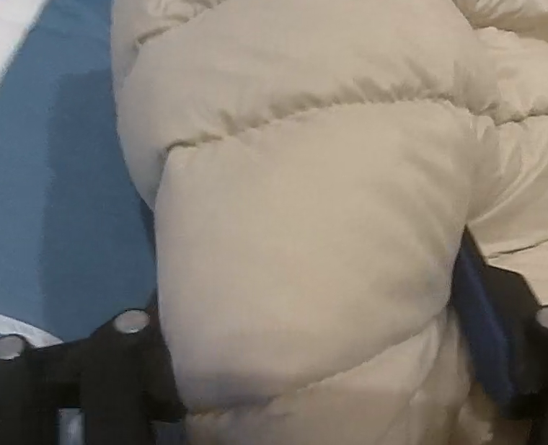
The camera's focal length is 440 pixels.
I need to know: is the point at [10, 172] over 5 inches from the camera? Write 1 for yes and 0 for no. 1
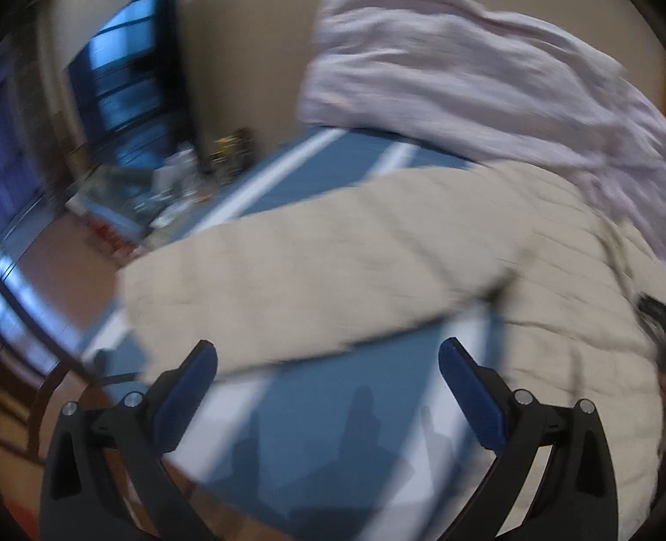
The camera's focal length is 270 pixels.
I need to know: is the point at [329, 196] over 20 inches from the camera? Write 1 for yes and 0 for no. 0
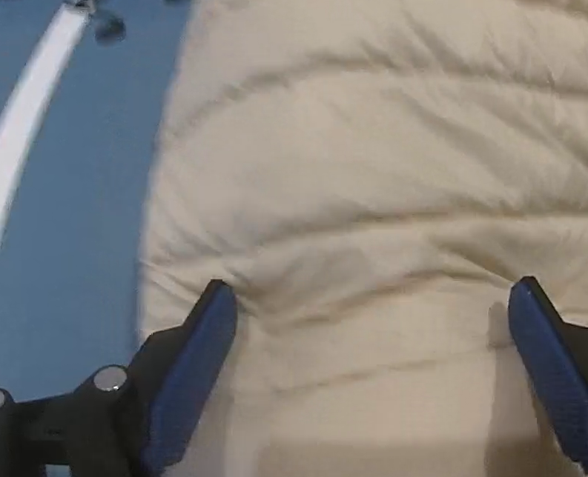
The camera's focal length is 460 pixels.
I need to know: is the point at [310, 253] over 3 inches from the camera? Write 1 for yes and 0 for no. 1
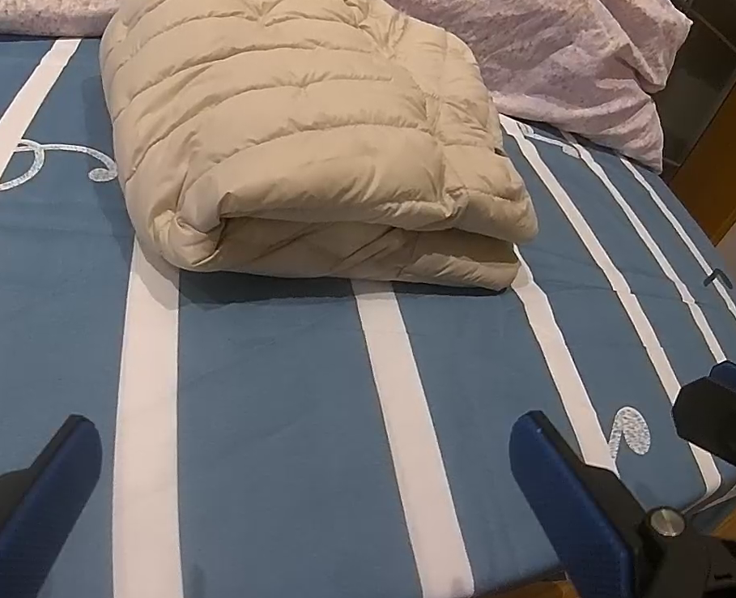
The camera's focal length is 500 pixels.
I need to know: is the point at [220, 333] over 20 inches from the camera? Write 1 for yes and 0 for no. 0
